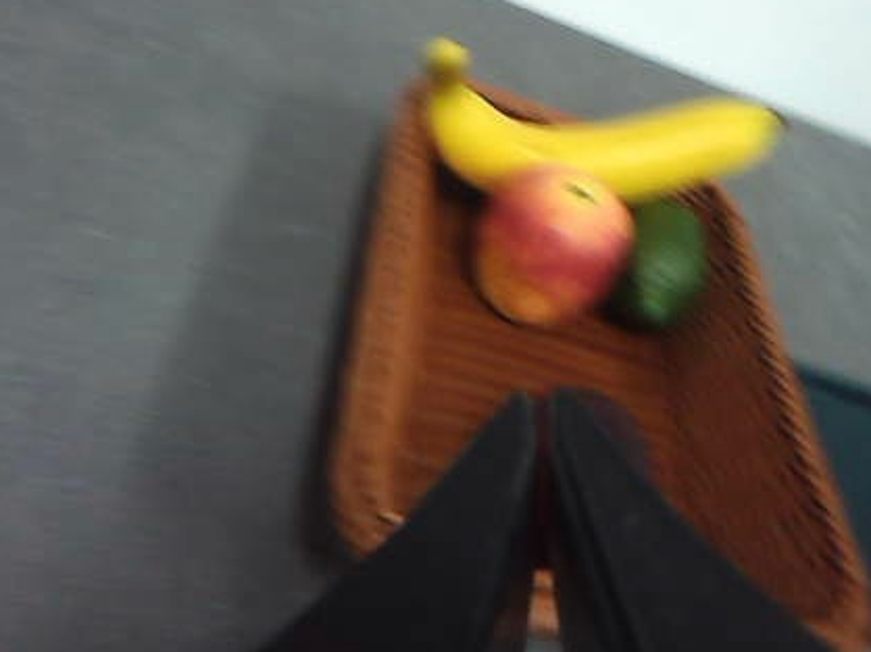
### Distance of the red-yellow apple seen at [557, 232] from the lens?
roughly 41.3 centimetres

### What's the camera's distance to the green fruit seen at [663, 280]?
roughly 45.2 centimetres

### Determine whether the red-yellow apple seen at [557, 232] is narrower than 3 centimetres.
no

